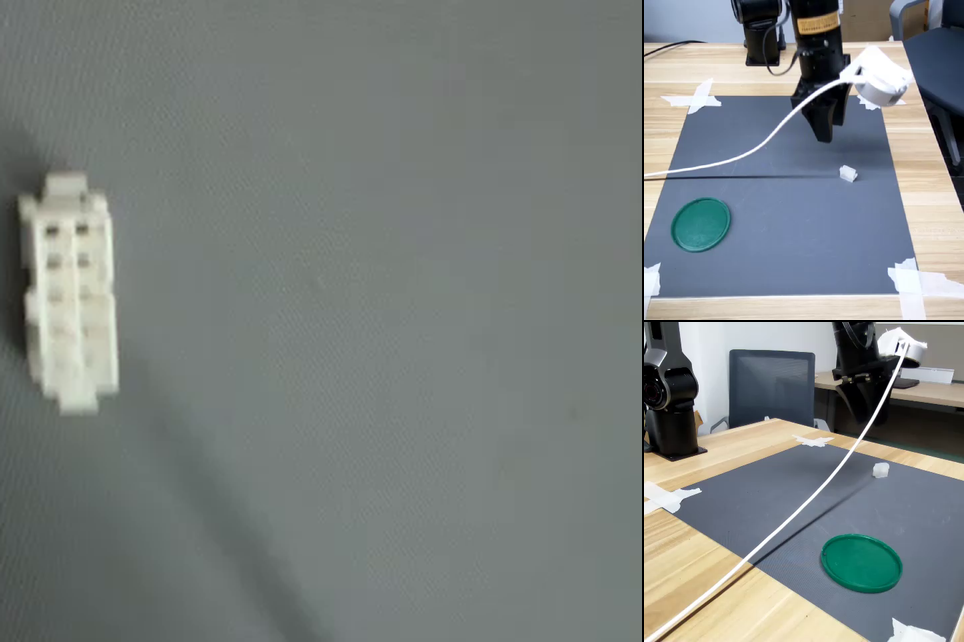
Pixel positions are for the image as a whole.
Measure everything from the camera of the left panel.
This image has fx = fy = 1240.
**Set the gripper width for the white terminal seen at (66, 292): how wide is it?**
The white terminal seen at (66, 292): about 0.012 meters.

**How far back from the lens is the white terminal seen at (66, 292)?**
The depth is 0.165 meters.

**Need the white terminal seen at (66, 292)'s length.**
Roughly 0.034 meters.

